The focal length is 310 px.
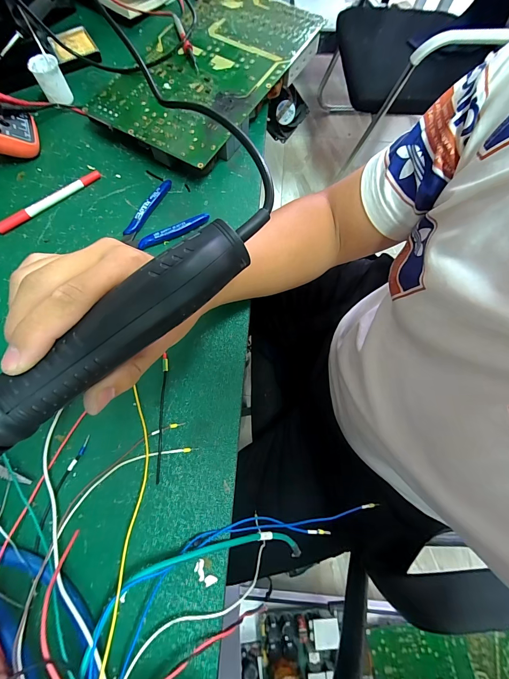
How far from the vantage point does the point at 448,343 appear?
0.255 metres

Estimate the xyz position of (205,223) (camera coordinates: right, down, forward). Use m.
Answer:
(-0.062, -0.146, 0.363)

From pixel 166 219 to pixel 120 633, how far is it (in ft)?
1.293

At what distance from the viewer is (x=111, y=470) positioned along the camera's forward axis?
29.2 centimetres

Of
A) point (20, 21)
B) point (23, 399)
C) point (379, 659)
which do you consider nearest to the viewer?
point (23, 399)

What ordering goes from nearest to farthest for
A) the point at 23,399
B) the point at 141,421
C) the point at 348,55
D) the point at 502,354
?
1. the point at 23,399
2. the point at 502,354
3. the point at 141,421
4. the point at 348,55

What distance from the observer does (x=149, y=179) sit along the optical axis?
0.379 meters

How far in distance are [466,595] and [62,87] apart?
0.842 meters

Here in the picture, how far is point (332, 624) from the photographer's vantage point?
0.731m

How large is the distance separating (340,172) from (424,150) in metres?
1.099

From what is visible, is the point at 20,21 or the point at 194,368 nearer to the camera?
the point at 194,368

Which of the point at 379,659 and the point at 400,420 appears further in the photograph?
the point at 379,659

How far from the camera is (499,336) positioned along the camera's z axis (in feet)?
0.711

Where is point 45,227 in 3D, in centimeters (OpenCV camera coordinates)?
(-26.1, -14.1, 35.3)

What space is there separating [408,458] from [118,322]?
287 mm

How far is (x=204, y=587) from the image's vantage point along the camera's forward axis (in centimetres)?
28.0

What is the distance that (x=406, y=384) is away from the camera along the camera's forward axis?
31.3 centimetres

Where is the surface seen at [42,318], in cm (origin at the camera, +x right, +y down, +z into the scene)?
(-10.0, -1.1, 13.7)

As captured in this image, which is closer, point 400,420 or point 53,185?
point 400,420

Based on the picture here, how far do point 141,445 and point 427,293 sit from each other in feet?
0.953

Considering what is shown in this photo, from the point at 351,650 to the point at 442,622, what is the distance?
11.6cm

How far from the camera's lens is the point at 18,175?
368 mm

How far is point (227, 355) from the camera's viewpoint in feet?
1.077
